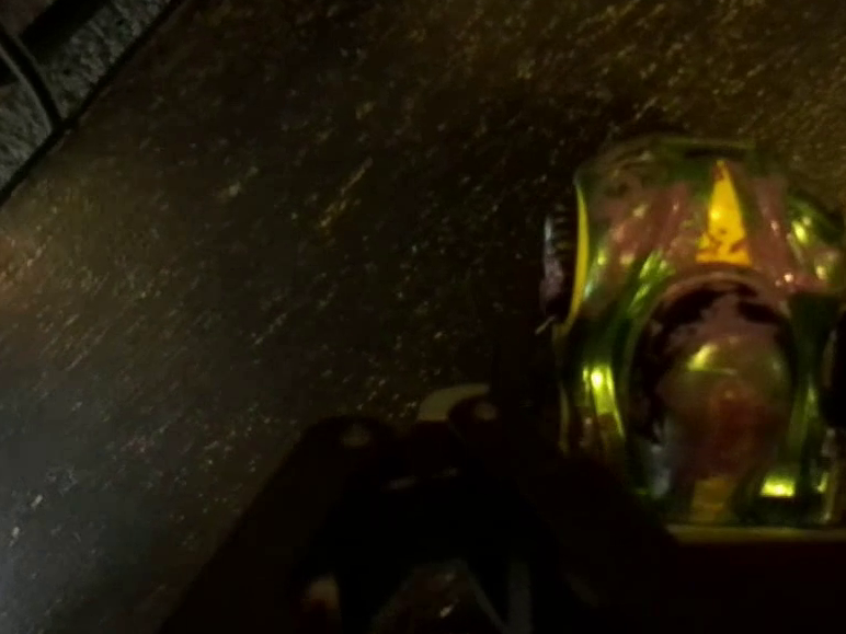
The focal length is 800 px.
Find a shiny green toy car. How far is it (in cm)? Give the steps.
Pixel: (695, 280)
Opposite edges: (556, 322), (830, 340)
Span in pixels = sqrt((830 - 556)^2 + (340 - 322)^2) = 275 px
Actual span ≈ 5.3 cm
Distance = focal length * actual span / span in pixels = 800 * 5.3 / 275 = 15.4 cm
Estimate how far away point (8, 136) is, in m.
0.560
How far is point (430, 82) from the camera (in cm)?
19.6
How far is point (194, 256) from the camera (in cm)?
20.5
